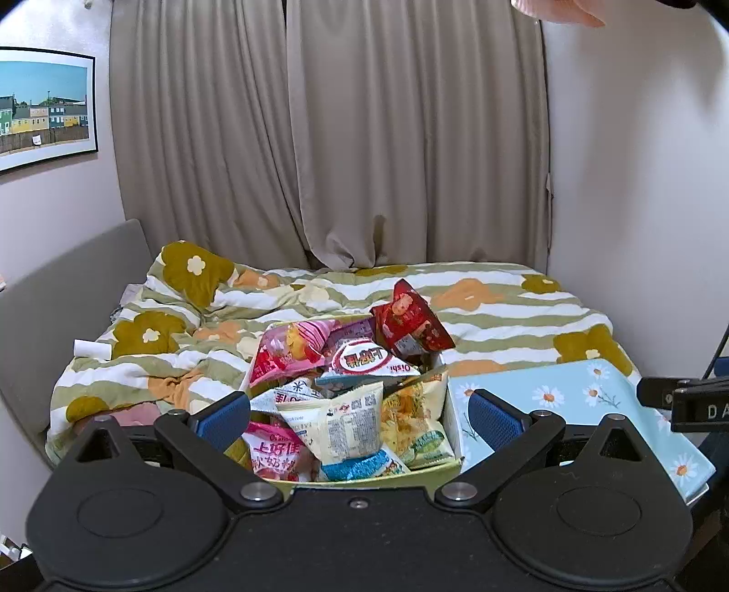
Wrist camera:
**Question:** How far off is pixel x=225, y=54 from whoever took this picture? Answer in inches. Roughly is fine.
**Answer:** Somewhere near 43 inches.

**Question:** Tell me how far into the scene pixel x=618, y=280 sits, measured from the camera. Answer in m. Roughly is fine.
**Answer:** It's about 1.04 meters away.

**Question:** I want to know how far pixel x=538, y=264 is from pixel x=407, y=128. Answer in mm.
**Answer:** They're about 957 millimeters apart.

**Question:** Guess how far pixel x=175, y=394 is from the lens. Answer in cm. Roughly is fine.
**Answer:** Around 80 centimeters.

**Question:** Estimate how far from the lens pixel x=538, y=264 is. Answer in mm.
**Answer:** Estimated at 1597 millimeters.

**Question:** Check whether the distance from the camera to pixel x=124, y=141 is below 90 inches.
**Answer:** Yes.

